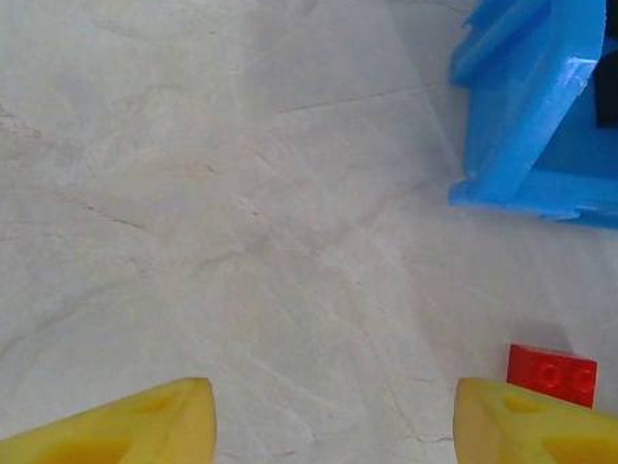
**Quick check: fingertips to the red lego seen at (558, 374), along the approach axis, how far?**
10.3 cm

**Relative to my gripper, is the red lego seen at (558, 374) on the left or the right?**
Right

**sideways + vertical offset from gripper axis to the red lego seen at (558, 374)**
9.6 cm right / 9.1 cm down

